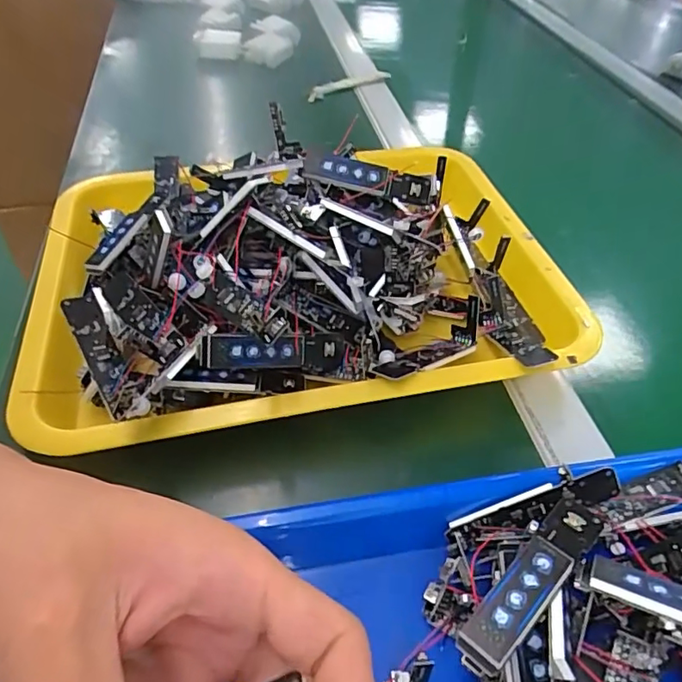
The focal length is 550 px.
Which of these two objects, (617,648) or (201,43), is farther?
(201,43)

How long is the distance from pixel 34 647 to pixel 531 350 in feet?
0.867

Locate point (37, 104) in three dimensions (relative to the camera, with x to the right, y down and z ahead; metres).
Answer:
(-0.536, -0.418, 0.988)

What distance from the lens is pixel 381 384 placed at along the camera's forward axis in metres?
0.291

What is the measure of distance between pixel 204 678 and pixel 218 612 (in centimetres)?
2.6

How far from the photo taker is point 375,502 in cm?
24.8

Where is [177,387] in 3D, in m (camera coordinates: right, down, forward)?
(-0.084, 0.024, 0.287)

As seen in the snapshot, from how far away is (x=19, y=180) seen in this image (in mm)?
1102

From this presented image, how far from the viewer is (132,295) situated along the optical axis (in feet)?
1.026

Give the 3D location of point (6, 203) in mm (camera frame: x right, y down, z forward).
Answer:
(-681, -280, 1141)

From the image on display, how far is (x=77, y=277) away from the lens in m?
0.373

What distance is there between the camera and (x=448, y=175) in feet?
1.549

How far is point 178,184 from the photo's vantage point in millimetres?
429

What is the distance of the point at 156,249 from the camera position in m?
0.319

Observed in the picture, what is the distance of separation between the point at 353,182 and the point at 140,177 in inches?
7.88

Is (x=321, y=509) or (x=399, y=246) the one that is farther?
(x=399, y=246)

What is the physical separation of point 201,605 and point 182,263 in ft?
0.675

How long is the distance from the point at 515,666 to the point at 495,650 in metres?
0.025

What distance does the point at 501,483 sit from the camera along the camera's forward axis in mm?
254

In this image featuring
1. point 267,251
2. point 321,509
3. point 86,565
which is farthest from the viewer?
point 267,251

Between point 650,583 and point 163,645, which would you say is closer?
point 163,645

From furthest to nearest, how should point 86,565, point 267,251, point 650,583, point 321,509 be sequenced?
point 267,251 > point 321,509 > point 650,583 > point 86,565

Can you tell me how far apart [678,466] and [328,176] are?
236 millimetres
